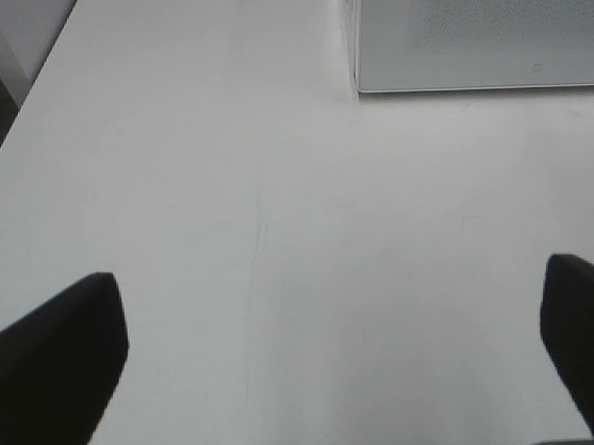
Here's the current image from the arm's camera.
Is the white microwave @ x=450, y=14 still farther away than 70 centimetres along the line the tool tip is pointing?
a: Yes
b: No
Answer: b: No
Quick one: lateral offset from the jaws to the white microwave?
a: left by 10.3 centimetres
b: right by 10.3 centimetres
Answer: b: right by 10.3 centimetres
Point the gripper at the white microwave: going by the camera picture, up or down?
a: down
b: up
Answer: b: up
